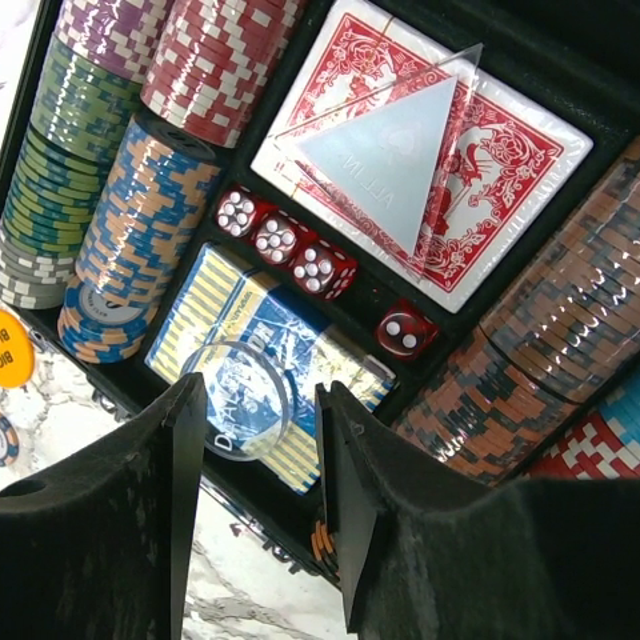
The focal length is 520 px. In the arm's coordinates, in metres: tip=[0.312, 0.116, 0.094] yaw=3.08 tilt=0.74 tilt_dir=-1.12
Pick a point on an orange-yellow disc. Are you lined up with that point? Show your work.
Orange-yellow disc: pixel (4, 354)
Going straight down, the gripper lands at: (326, 344)
Gap right in the image ≈ -0.211 m
Gap up in the image ≈ -0.033 m
Image right, in the arm's axes = (cos(yaw), sin(yaw)) = (cos(3.08), sin(3.08)) = (-0.998, 0.062)
Image up, in the arm's axes = (-sin(yaw), cos(yaw)) = (-0.062, -0.998)
Move = gap right · image right + gap up · image up = -0.211 · (-0.998, 0.062) + (-0.033) · (-0.062, -0.998) = (0.213, 0.020) m
Goal = tip + move = (0.312, 0.116) + (0.213, 0.020) = (0.525, 0.136) m
Length of the move = √(0.213² + 0.020²) = 0.214 m
Lined up (within 0.02 m)? 0.214 ≥ 0.02, so no
